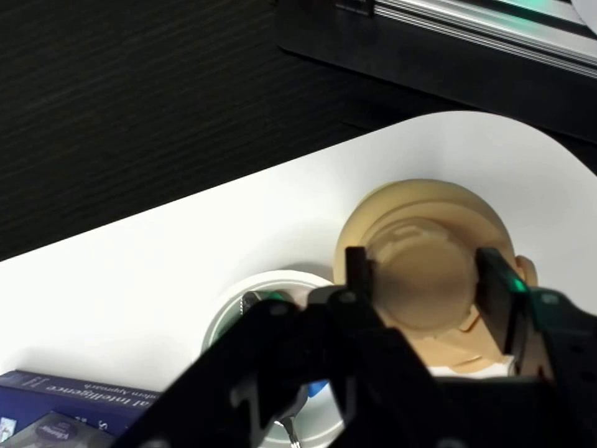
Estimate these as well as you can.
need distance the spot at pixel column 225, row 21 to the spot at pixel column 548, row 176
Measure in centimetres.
Around 101.1 cm, point to point.
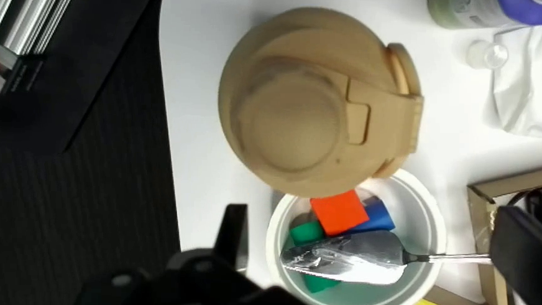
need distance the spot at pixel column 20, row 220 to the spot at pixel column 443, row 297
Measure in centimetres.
Around 117.9 cm, point to point.
